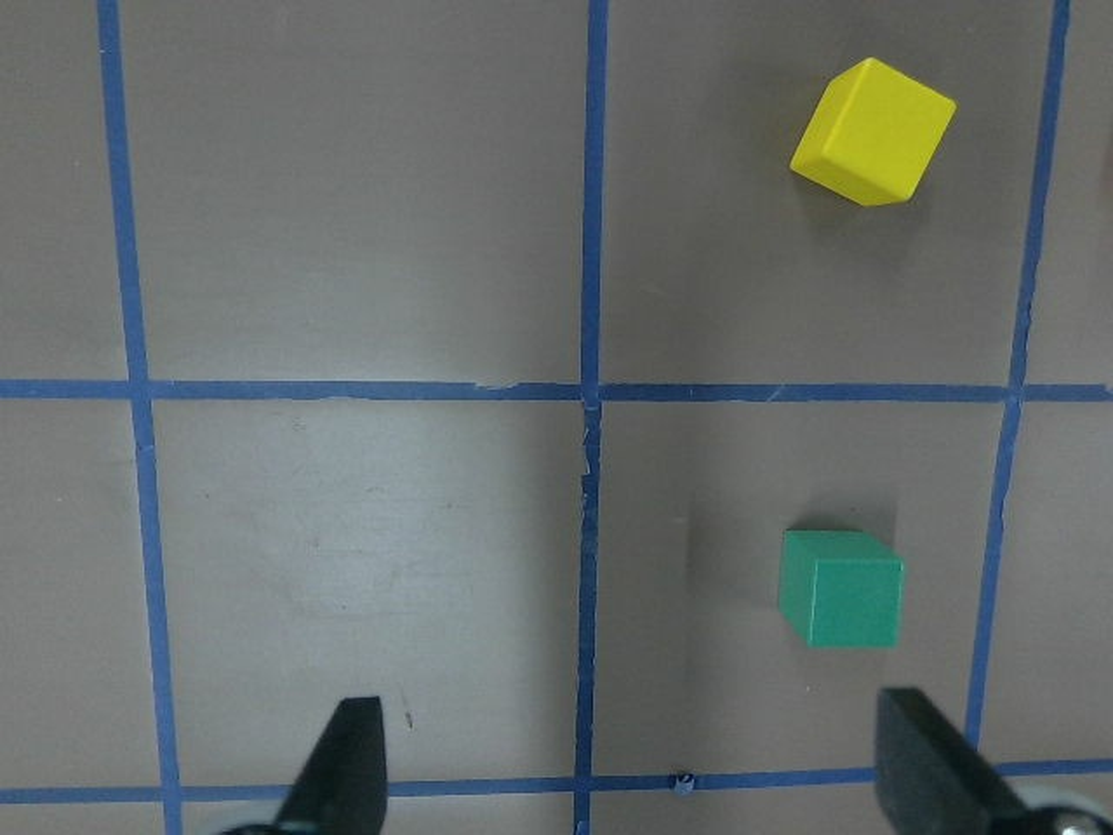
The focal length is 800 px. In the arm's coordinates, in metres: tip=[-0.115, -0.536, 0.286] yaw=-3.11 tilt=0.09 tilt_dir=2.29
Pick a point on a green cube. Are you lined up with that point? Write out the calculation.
Green cube: pixel (840, 590)
Going straight down, the gripper lands at: (552, 432)
Error right in the image ≈ 0.147 m
Error up in the image ≈ -0.079 m
Image right, in the arm's axes = (cos(yaw), sin(yaw)) = (cos(-3.11), sin(-3.11)) = (-1.000, -0.032)
Image up, in the arm's axes = (-sin(yaw), cos(yaw)) = (0.032, -1.000)
Move = error right · image right + error up · image up = 0.147 · (-1.000, -0.032) + (-0.079) · (0.032, -1.000) = (-0.150, 0.074) m
Goal = tip + move = (-0.115, -0.536) + (-0.150, 0.074) = (-0.265, -0.462) m
Distance to move = √((-0.150)² + 0.074²) = 0.167 m
Lined up (within 0.02 m)? 0.167 ≥ 0.02, so no
